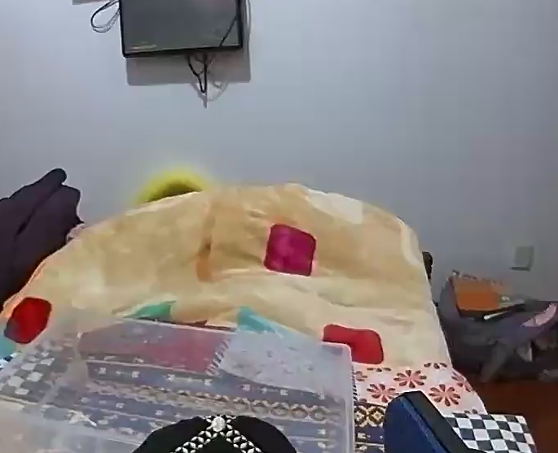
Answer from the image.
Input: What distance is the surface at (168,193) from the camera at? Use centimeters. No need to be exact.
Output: 171 centimeters
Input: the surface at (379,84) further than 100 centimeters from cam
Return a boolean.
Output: true
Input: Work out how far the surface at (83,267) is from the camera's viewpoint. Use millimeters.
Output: 880 millimeters
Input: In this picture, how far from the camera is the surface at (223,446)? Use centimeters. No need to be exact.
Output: 26 centimeters
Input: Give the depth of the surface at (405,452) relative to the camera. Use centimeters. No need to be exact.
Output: 10 centimeters
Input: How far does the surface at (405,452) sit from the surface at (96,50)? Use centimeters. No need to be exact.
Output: 175 centimeters
